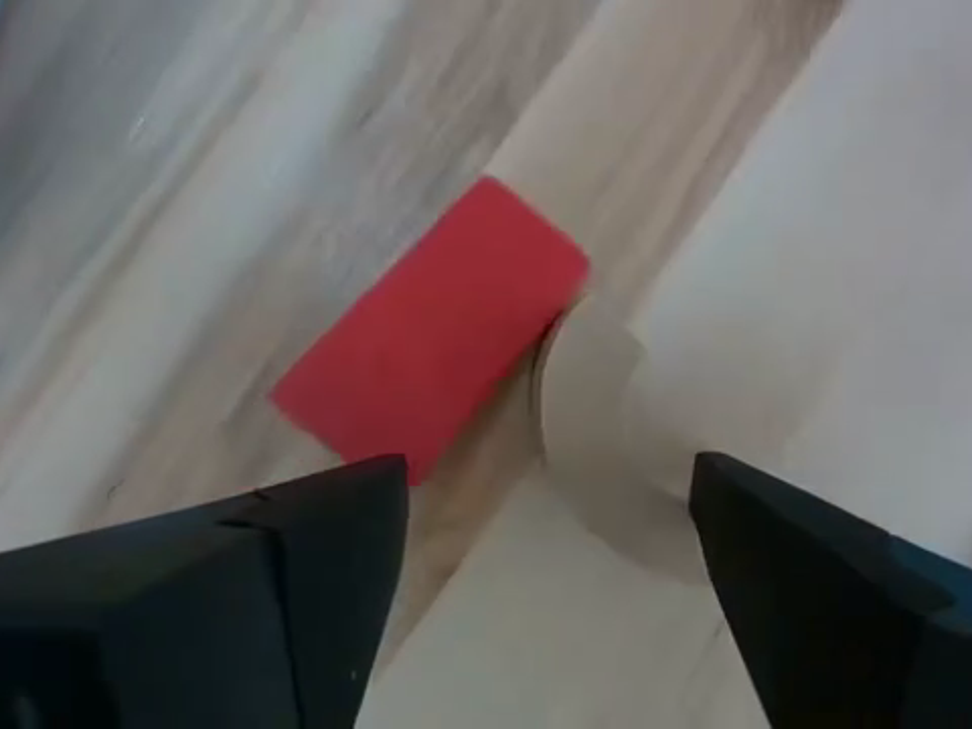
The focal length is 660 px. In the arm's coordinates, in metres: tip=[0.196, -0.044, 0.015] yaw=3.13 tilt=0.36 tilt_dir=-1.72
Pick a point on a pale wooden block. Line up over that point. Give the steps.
Pale wooden block: pixel (608, 434)
Spot straight below the gripper: (534, 463)
Offset right in the picture ≈ 0.015 m
Offset up in the picture ≈ 0.006 m
Picture right, in the arm's axes = (cos(yaw), sin(yaw)) = (cos(3.13), sin(3.13)) = (-1.000, 0.012)
Picture up, in the arm's axes = (-sin(yaw), cos(yaw)) = (-0.012, -1.000)
Move = offset right · picture right + offset up · picture up = 0.015 · (-1.000, 0.012) + 0.006 · (-0.012, -1.000) = (-0.015, -0.006) m
Target = tip + move = (0.196, -0.044) + (-0.015, -0.006) = (0.181, -0.050) m
Length of the move = √((-0.015)² + (-0.006)²) = 0.016 m
Lined up to begin with (within 0.02 m)? 0.016 < 0.02, so yes
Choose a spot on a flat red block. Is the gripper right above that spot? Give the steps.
Flat red block: pixel (430, 329)
Spot straight below the gripper: (534, 463)
Offset right in the picture ≈ -0.021 m
Offset up in the picture ≈ 0.027 m
Picture right, in the arm's axes = (cos(yaw), sin(yaw)) = (cos(3.13), sin(3.13)) = (-1.000, 0.012)
Picture up, in the arm's axes = (-sin(yaw), cos(yaw)) = (-0.012, -1.000)
Move = offset right · picture right + offset up · picture up = -0.021 · (-1.000, 0.012) + 0.027 · (-0.012, -1.000) = (0.021, -0.027) m
Target = tip + move = (0.196, -0.044) + (0.021, -0.027) = (0.217, -0.071) m
Length of the move = √(0.021² + (-0.027)²) = 0.034 m
Lined up (within 0.02 m)? 0.034 ≥ 0.02, so no
